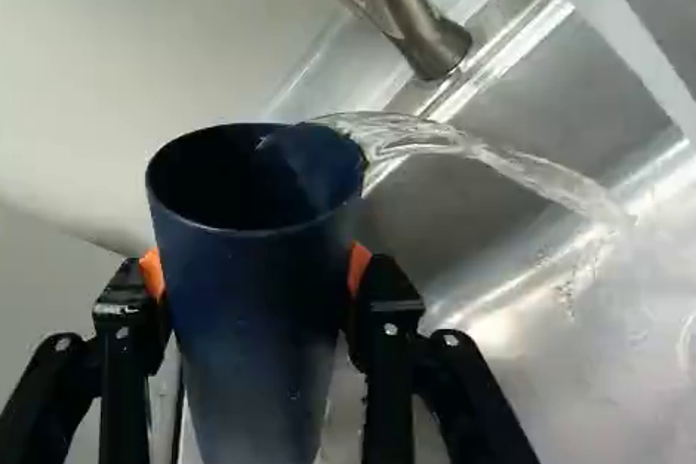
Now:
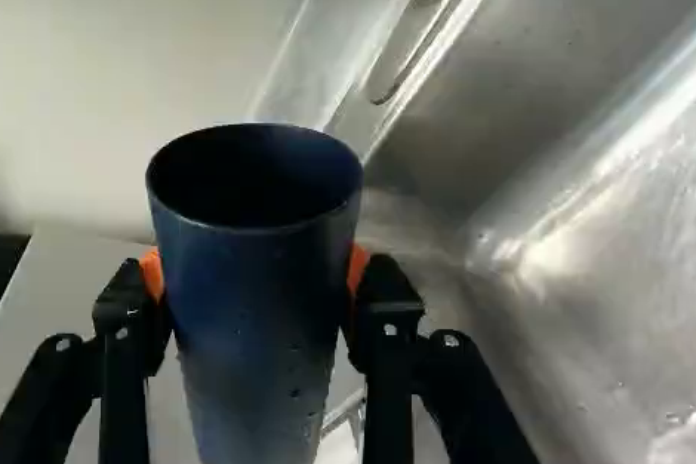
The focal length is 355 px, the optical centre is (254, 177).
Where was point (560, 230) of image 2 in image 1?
[504, 311]
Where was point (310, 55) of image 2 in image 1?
[310, 103]
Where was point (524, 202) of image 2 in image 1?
[477, 279]
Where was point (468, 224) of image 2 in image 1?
[426, 291]
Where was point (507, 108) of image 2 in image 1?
[476, 193]
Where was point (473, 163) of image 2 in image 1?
[438, 235]
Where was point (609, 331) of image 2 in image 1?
[534, 414]
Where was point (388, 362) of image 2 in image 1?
on the gripper
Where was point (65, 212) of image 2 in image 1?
[30, 200]
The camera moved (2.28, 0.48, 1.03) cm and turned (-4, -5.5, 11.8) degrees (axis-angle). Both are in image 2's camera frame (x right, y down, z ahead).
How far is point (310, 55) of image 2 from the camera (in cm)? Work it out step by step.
Same point in image 1: (310, 103)
Lens distortion: small
With the camera's turn undone = (310, 103) rotated by (4, 5.5, -11.8) degrees = (327, 61)
Shift in x = 327 - 310 = 17 px
Pixels from centre = 327 - 254 = 73 px
Depth = (focal length * move right - pixels from centre * move ahead) / shift = (355 * 2.28 - 73 * 1.03) / 17 = (809.4 - 75.19) / 17 = 734.21 / 17 = 43.2 cm
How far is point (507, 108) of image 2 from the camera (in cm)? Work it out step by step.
Same point in image 1: (476, 193)
Lens distortion: small
With the camera's turn undone = (476, 193) rotated by (4, 5.5, -11.8) degrees = (523, 116)
Shift in x = 523 - 507 = 16 px
Pixels from centre = 523 - 254 = 269 px
Depth = (focal length * move right - pixels from centre * move ahead) / shift = (355 * 2.28 - 269 * 1.03) / 16 = (809.4 - 277.07) / 16 = 532.33 / 16 = 33.3 cm
